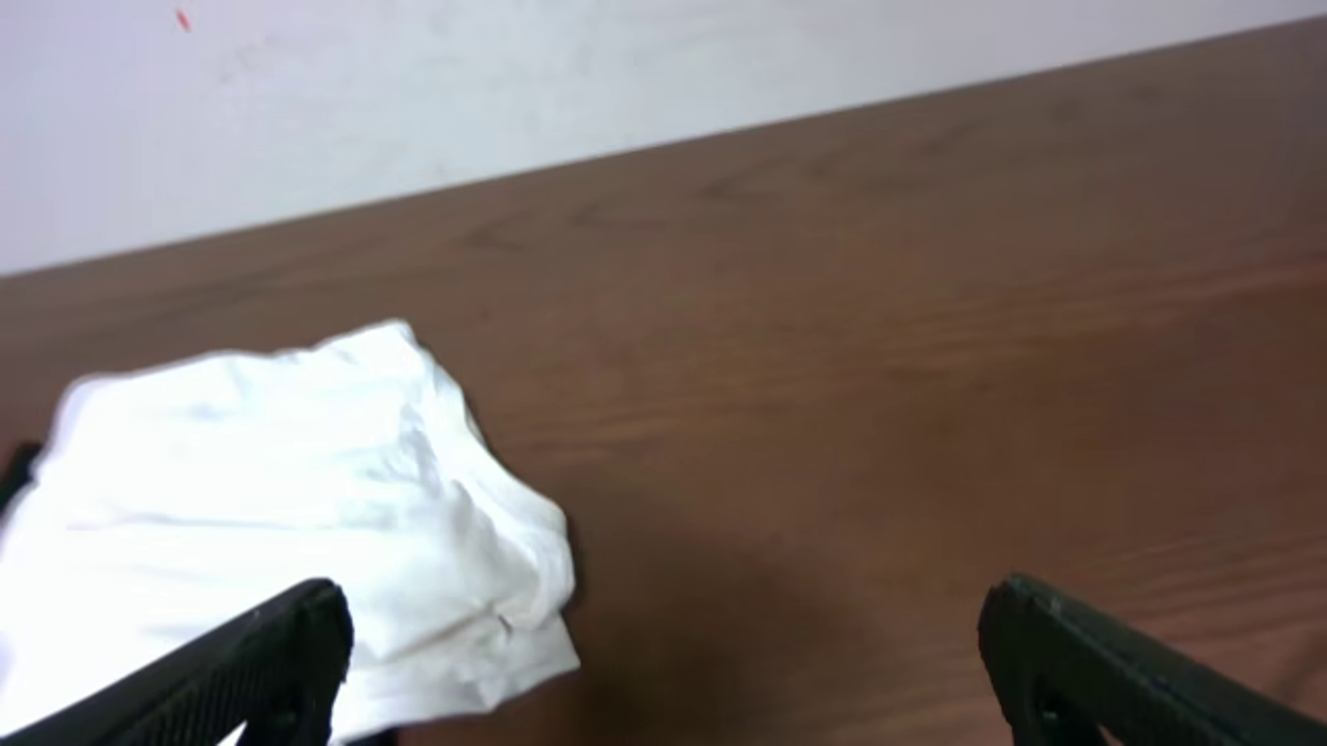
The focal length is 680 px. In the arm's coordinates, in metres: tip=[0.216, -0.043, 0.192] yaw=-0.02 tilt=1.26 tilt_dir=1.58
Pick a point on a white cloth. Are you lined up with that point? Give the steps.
White cloth: pixel (251, 473)
Going straight down, the gripper lands: below the picture
Error right in the picture ≈ -0.195 m
Error up in the picture ≈ 0.136 m
Picture right, in the arm's axes = (cos(yaw), sin(yaw)) = (cos(-0.02), sin(-0.02)) = (1.000, -0.020)
Picture up, in the arm's axes = (-sin(yaw), cos(yaw)) = (0.020, 1.000)
Move = error right × picture right + error up × picture up = -0.195 × (1.000, -0.020) + 0.136 × (0.020, 1.000) = (-0.192, 0.140) m
Target = tip + move = (0.216, -0.043) + (-0.192, 0.140) = (0.024, 0.097) m
Distance to move = √((-0.192)² + 0.140²) = 0.238 m
Lined up (within 0.02 m)? 0.238 ≥ 0.02, so no
